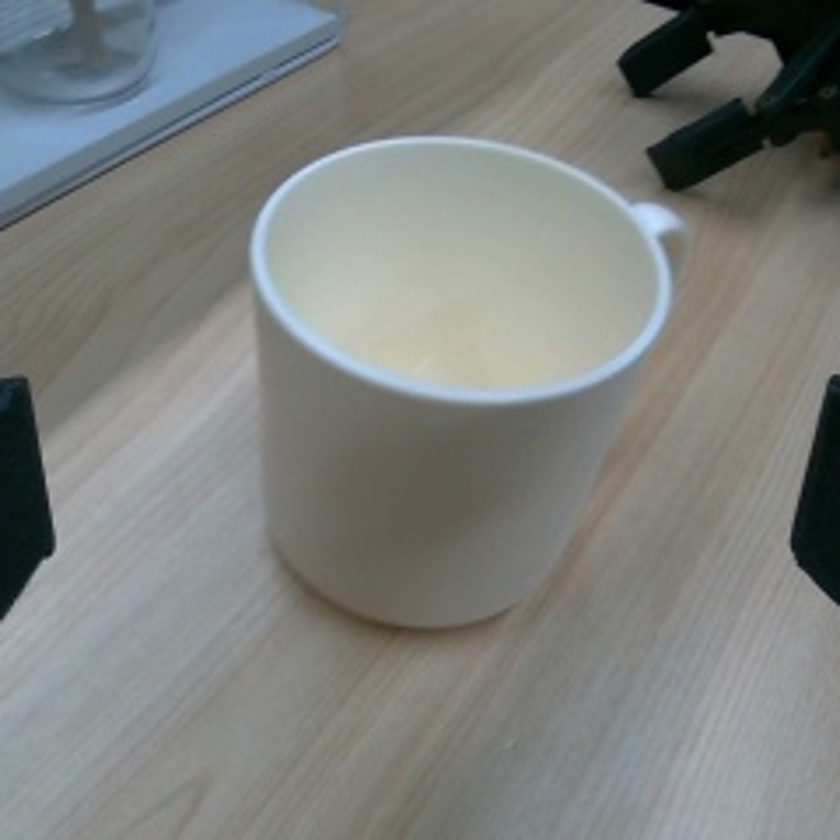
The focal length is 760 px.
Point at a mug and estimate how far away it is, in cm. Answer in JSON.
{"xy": [463, 271], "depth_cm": 19.6}
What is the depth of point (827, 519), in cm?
8.1
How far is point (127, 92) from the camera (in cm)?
31.9
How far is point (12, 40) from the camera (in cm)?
28.9
